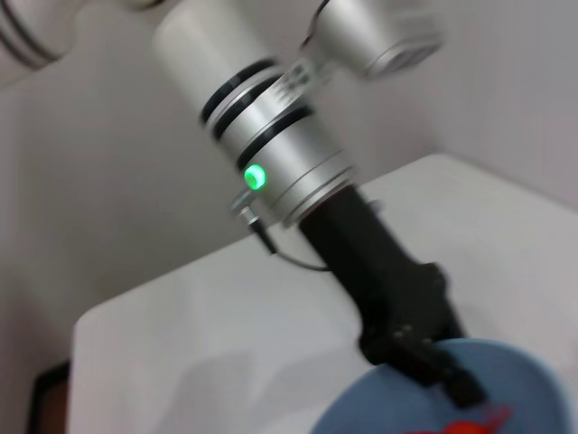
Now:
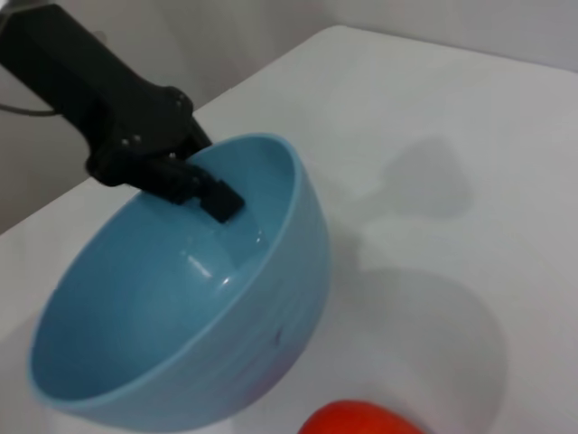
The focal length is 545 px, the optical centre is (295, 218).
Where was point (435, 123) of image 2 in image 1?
[538, 268]
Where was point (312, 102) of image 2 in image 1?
[424, 223]
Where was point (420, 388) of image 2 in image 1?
out of view
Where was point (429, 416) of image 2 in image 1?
out of view
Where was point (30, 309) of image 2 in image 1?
[171, 360]
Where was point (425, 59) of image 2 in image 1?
[530, 205]
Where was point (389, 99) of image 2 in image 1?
[496, 236]
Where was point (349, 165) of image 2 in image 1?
[459, 291]
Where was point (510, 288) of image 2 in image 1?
out of view
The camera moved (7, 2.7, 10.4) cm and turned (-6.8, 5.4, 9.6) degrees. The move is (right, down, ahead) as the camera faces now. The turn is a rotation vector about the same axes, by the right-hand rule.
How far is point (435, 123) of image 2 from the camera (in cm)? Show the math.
Match in image 1: (538, 268)
Lens distortion: small
With the camera's turn undone = (538, 268) rotated by (6.8, -5.4, -9.6) degrees = (478, 167)
Disparity in y = 167 - 123 = 44 px
Pixels from centre = 167 - 218 = -51 px
Depth = (focal length * move down - pixels from centre * move ahead) / disparity = (545 * 2.7 - (-51) * 10.4) / 44 = (1471.5 - (-530.4)) / 44 = 2001.9 / 44 = 45.5 cm
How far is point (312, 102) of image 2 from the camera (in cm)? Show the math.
Match in image 1: (424, 223)
Lens distortion: small
With the camera's turn undone = (424, 223) rotated by (6.8, -5.4, -9.6) degrees = (365, 142)
Disparity in x = 365 - 312 = 53 px
Pixels from centre = 365 - 295 = 70 px
Depth = (focal length * move right - pixels from centre * move ahead) / disparity = (545 * 7 - 70 * 10.4) / 53 = (3815 - 728) / 53 = 3087 / 53 = 58.2 cm
